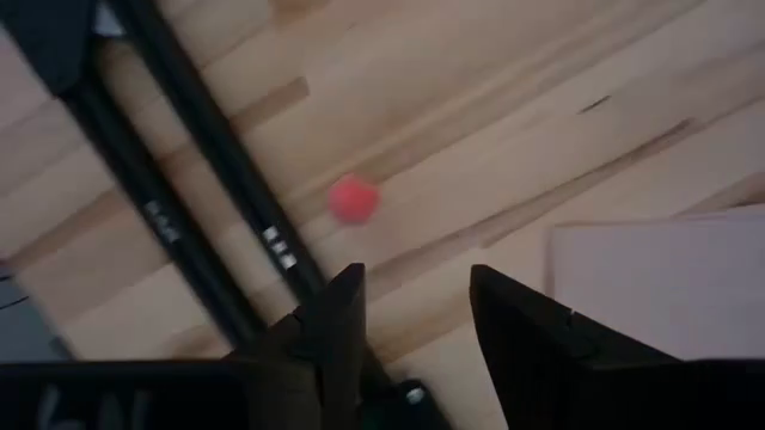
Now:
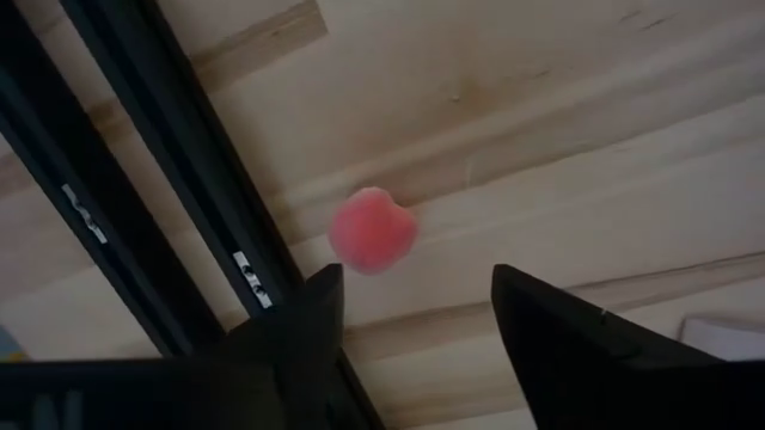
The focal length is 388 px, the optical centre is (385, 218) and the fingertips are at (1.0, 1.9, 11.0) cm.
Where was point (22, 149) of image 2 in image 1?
[118, 184]
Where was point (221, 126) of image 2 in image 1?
[250, 154]
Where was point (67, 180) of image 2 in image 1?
[153, 198]
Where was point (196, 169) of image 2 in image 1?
[242, 178]
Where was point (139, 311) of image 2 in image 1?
[200, 288]
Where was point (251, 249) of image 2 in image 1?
[278, 225]
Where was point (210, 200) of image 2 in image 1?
[251, 197]
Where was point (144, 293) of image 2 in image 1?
[202, 274]
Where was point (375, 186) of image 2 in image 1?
[350, 173]
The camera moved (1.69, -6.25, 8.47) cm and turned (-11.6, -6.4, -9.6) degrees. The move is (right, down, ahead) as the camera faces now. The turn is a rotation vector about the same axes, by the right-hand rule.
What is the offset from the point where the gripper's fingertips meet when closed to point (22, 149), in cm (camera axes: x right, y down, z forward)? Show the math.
Same point in image 1: (118, 184)
Lens distortion: small
Without the rotation = (118, 184) rotated by (11.6, 6.4, 9.6) degrees = (182, 67)
Disparity in x = 182 − 22 = 160 px
Pixels from centre = 182 − 385 = -203 px
Depth = (focal length × move right − pixels from centre × move ahead) / disparity = (388 × 1.69 − (-203) × 8.47) / 160 = (655.72 − (-1719.41)) / 160 = 2375.13 / 160 = 14.8 cm
Right of the camera ≈ -14.0 cm
Down from the camera ≈ -2.7 cm
From the fingertips = (right, down, depth) − fingertips = (-14.0, -2.7, 14.8) − (1.0, 1.9, 11.0) = (-15.0, -4.6, 3.8) cm
Would closing now pinch that exact spot? no
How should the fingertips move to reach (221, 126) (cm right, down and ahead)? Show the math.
Same point in image 1: (250, 154)
Lens distortion: small
Without the rotation = (250, 154) rotated by (11.6, 6.4, 9.6) degrees = (310, 54)
Disparity in x = 310 − 221 = 89 px
Pixels from centre = 310 − 385 = -75 px
Depth = (focal length × move right − pixels from centre × move ahead) / disparity = (388 × 1.69 − (-75) × 8.47) / 89 = (655.72 − (-635.25)) / 89 = 1290.97 / 89 = 14.5 cm
Right of the camera = (x − centre x) × depth / focal length = (221 − 385) × 14.5 / 388 = -6.1 cm
Down from the camera = (y − centre y) × depth / focal length = (126 − 218) × 14.5 / 388 = -3.4 cm
From the fingertips = (right, down, depth) − fingertips = (-6.1, -3.4, 14.5) − (1.0, 1.9, 11.0) = (-7.1, -5.3, 3.5) cm
Would closing now pinch that exact spot? no
